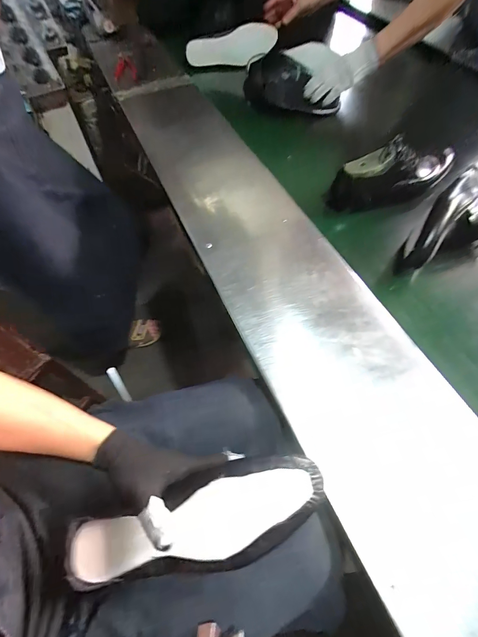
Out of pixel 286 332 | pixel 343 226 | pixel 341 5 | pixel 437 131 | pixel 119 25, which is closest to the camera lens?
pixel 286 332

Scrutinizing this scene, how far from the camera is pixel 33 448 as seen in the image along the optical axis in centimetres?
37.3

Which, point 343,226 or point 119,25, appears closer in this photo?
point 343,226

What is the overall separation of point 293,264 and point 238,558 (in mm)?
418

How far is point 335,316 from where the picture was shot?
0.495 m

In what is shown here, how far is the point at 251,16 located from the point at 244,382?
1122 mm

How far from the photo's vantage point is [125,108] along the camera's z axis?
3.029ft

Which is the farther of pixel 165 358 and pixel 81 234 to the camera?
pixel 165 358

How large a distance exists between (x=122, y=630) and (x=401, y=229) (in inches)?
30.78

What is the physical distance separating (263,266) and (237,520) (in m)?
0.379

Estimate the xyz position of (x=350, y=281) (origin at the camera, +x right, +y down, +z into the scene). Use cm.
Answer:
(18.5, -6.2, 52.8)

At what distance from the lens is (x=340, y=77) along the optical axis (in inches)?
33.89

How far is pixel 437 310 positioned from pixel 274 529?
1.427ft

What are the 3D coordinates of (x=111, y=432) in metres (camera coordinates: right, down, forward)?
(-0.157, 0.141, 0.393)

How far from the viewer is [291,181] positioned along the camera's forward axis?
964 millimetres

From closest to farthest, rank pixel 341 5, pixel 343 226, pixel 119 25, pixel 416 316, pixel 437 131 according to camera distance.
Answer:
pixel 416 316, pixel 343 226, pixel 119 25, pixel 437 131, pixel 341 5

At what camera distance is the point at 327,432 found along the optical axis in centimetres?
41.7

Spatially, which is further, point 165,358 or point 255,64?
point 165,358

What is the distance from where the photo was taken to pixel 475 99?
44.23 inches

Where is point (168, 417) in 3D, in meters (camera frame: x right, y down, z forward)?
(-0.100, 0.140, 0.449)

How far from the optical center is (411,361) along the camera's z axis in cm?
45.3

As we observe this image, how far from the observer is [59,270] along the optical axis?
943mm

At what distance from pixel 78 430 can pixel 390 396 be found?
40.0cm
